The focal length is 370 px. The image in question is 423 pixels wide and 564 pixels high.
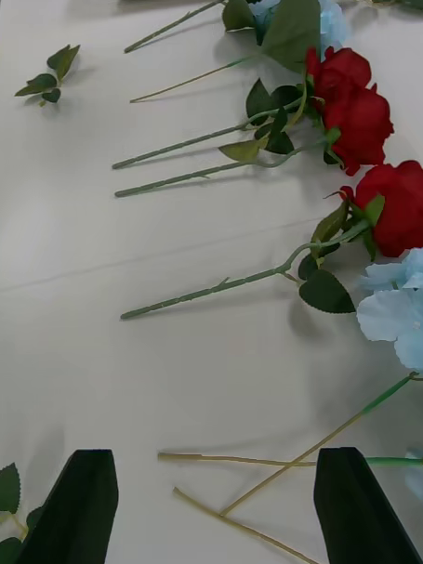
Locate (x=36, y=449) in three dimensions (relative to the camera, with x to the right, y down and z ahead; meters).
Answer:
(-0.159, 0.152, 0.329)

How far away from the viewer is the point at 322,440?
299mm

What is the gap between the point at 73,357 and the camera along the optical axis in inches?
14.23

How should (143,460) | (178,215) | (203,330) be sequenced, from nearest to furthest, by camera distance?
(143,460)
(203,330)
(178,215)

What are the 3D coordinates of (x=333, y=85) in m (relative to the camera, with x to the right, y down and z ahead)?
(0.129, -0.210, 0.384)

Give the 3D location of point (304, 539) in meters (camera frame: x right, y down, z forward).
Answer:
(0.070, 0.193, 0.274)

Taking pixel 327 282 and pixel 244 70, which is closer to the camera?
pixel 327 282

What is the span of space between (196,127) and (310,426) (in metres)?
0.37

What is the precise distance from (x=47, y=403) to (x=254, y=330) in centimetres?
20.9

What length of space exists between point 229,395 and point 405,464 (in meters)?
0.15

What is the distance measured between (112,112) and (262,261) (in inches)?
12.46

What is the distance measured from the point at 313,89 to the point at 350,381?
0.30 meters

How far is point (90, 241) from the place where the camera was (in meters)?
0.42

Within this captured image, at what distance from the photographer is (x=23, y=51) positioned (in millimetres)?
605

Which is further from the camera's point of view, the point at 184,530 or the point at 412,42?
the point at 412,42

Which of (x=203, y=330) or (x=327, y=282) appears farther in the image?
(x=203, y=330)

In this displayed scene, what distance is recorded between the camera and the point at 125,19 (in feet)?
1.97

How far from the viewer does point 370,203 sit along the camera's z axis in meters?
0.31

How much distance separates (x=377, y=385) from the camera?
312 mm

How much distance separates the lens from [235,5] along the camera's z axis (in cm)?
47.9

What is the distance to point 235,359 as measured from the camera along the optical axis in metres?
0.34

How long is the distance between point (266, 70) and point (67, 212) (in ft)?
1.08

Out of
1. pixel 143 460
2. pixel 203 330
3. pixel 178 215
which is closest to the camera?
pixel 143 460
